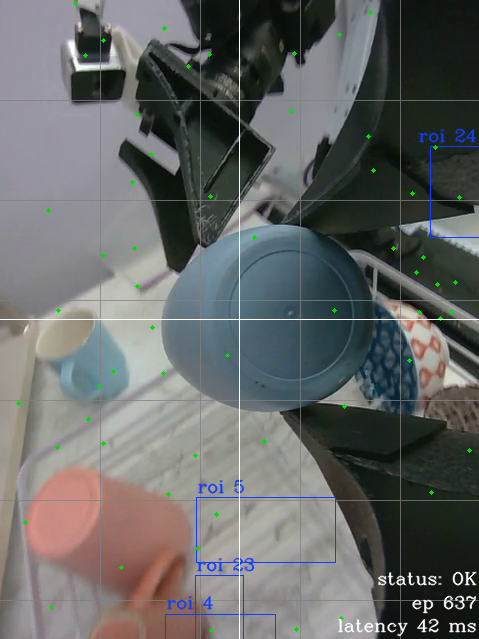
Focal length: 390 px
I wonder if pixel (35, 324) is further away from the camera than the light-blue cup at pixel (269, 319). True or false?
true

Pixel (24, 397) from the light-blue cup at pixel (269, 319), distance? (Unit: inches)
around 19.3 inches

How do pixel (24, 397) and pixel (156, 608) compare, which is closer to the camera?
pixel (156, 608)

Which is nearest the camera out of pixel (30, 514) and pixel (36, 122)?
pixel (30, 514)

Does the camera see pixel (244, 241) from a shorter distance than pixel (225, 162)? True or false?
true

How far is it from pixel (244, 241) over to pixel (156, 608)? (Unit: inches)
around 10.9 inches

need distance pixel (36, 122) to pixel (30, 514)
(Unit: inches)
around 22.7 inches

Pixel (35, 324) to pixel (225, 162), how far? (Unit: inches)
around 19.2 inches

